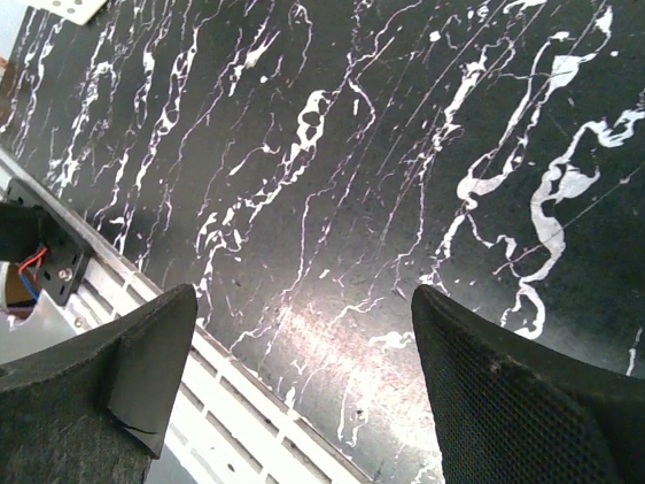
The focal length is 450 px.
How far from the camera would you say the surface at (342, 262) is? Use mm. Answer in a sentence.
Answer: The distance between the lens and the surface at (342, 262) is 295 millimeters.
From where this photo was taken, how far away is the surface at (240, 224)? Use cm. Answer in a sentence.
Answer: The surface at (240, 224) appears at a camera distance of 35 centimeters.
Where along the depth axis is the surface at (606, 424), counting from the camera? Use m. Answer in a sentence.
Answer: From the lens, the surface at (606, 424) is about 0.05 meters away.
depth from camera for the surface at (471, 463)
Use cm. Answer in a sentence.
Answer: Along the camera's viewing axis, the surface at (471, 463) is 10 centimeters out.
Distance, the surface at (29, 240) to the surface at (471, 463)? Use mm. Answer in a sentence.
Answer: A string stretched from the surface at (29, 240) to the surface at (471, 463) would measure 501 millimeters.
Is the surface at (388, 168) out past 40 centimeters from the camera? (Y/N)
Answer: N
